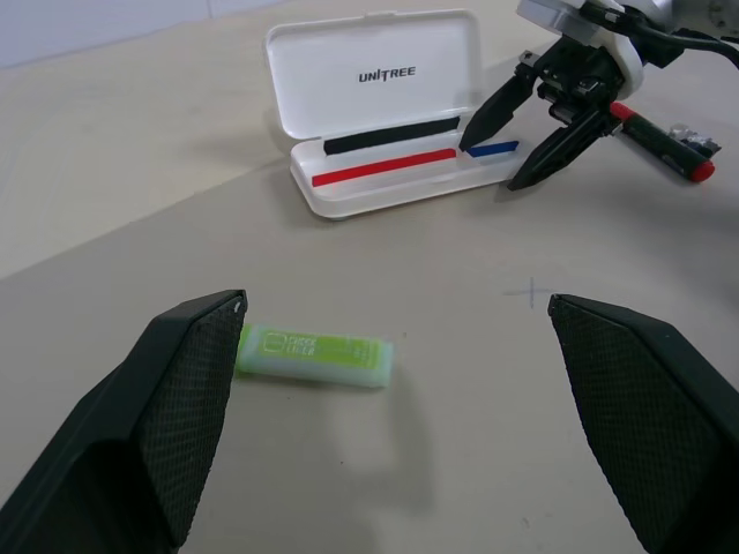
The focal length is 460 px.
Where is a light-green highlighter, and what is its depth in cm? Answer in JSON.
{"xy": [348, 360], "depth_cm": 22.3}
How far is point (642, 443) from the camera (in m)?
0.070
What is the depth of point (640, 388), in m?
0.071
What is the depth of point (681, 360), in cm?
6.8
